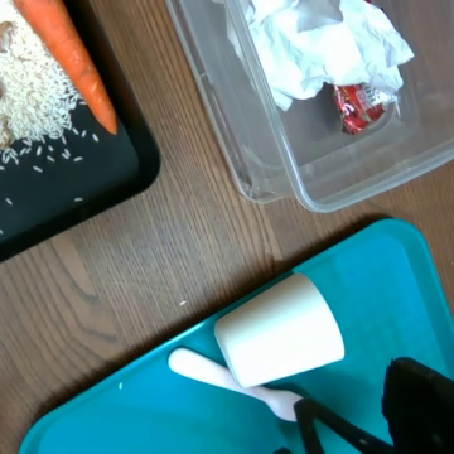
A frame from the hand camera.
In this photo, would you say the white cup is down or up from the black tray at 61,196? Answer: down
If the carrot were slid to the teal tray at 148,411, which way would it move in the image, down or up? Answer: down
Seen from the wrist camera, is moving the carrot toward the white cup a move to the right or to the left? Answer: right
